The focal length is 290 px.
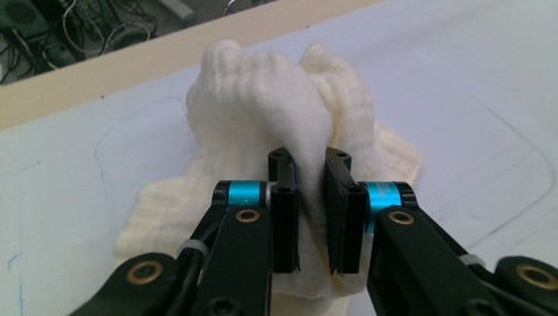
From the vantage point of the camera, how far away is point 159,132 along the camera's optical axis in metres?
0.215

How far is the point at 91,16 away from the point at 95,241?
1342mm

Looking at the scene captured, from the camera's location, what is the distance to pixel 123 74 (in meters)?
0.257

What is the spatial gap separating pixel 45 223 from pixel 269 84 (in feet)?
0.567

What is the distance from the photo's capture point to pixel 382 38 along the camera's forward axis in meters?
0.267

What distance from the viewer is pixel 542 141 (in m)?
0.201

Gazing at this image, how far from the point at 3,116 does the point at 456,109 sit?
14.38 inches

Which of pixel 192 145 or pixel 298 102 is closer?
pixel 298 102

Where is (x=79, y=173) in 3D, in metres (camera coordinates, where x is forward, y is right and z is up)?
(0.198, -0.139, -0.011)

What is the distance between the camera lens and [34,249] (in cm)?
17.0

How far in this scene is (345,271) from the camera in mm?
81

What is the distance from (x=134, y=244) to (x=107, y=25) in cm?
134.6

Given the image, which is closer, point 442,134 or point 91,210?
point 91,210

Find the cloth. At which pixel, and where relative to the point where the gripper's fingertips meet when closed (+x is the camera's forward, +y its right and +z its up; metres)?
(263, 99), offset (-0.003, -0.016, 0.030)

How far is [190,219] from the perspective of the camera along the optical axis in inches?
5.88

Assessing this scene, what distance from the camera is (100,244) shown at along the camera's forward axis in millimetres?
171

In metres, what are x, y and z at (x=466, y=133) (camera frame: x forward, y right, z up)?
(0.206, 0.136, 0.018)

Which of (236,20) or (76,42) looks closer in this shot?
(236,20)
